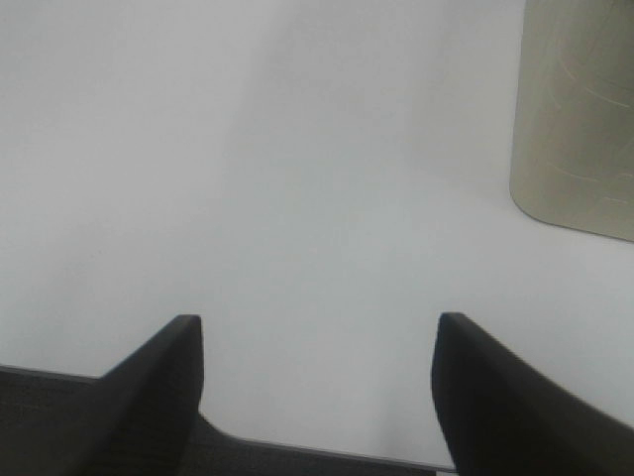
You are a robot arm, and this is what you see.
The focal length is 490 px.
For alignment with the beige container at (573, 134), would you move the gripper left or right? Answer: Should be right.
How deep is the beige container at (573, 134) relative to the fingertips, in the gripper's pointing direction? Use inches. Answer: Roughly 7.9 in.
